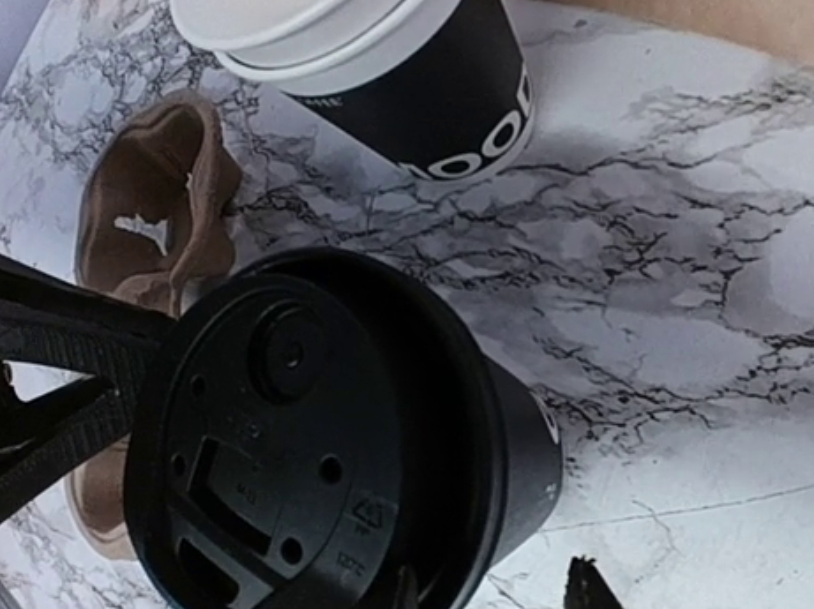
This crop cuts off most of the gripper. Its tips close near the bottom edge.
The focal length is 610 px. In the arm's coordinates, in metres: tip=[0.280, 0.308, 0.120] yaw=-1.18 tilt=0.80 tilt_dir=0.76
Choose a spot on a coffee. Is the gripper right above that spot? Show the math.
Coffee: pixel (313, 451)
Going straight down, the gripper lands at: (490, 595)
Gap right in the picture: about -0.028 m
Gap up in the picture: about 0.024 m
Picture right, in the arm's axes = (cos(yaw), sin(yaw)) = (cos(-1.18), sin(-1.18)) = (0.381, -0.925)
Picture up, in the arm's axes = (-sin(yaw), cos(yaw)) = (0.925, 0.381)
Move = gap right * picture right + gap up * picture up = -0.028 * (0.381, -0.925) + 0.024 * (0.925, 0.381) = (0.012, 0.035) m
Goal = tip + move = (0.280, 0.308) + (0.012, 0.035) = (0.292, 0.343) m
Length of the move = sqrt(0.012^2 + 0.035^2) = 0.037 m
Lined up (within 0.02 m)? 0.037 >= 0.02, so no
